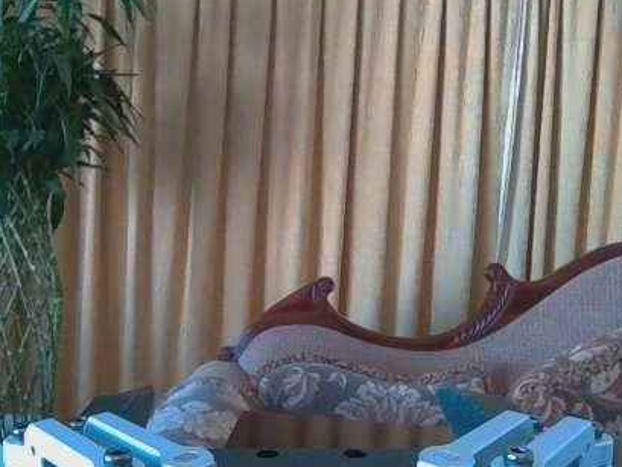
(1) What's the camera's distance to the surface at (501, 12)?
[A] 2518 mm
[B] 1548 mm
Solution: A
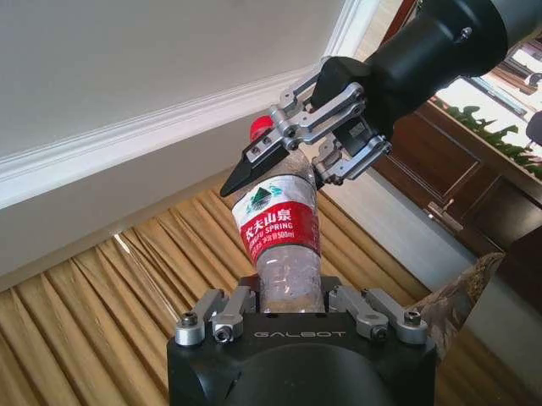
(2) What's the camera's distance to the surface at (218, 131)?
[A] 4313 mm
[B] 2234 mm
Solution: B
